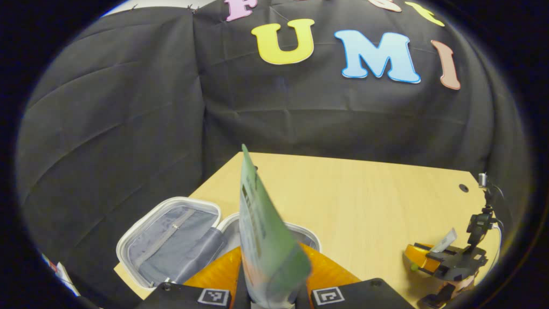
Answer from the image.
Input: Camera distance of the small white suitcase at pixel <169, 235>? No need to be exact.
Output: About 35 cm
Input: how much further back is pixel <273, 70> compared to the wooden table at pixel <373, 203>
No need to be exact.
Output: About 44 cm
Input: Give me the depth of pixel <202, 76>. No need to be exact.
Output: About 115 cm
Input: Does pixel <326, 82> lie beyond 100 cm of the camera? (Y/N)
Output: N
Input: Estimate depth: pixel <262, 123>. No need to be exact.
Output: About 108 cm
